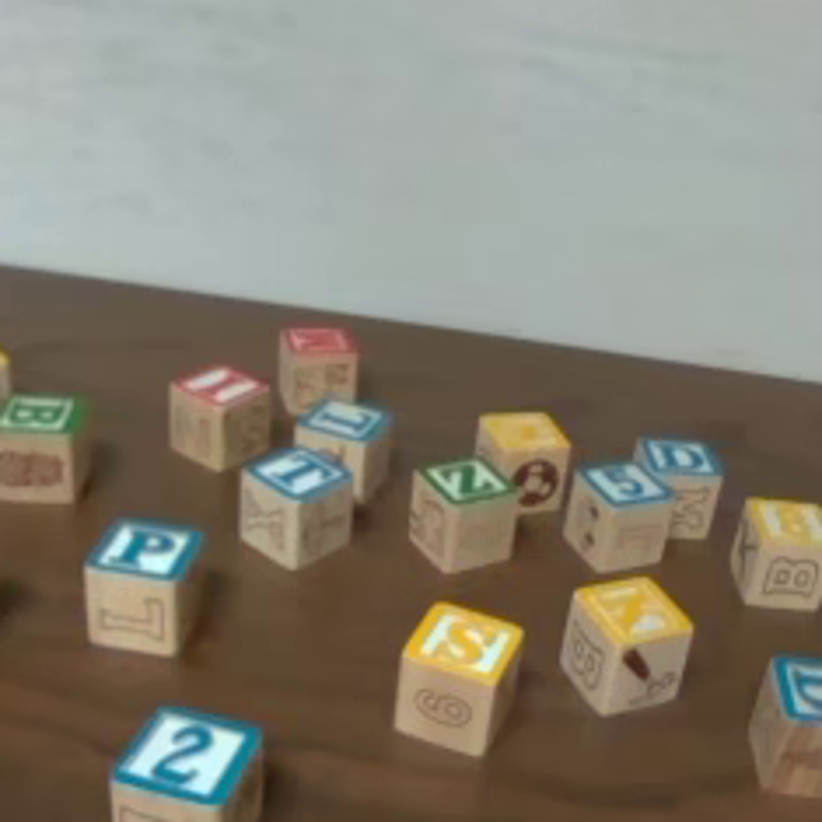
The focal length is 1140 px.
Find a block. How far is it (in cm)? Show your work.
Location: (190, 767)
Edge pixels: (113, 777), (255, 812)
Size in pixels = √((255 − 113)² + (812 − 777)²) = 146 px
Real size ≈ 3.7 cm
Depth = focal length × real size ÷ size in pixels = 1140 × 3.7 ÷ 146 = 28.9 cm
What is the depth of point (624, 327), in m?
0.612
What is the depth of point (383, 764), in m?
0.338
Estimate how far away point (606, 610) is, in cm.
36.3
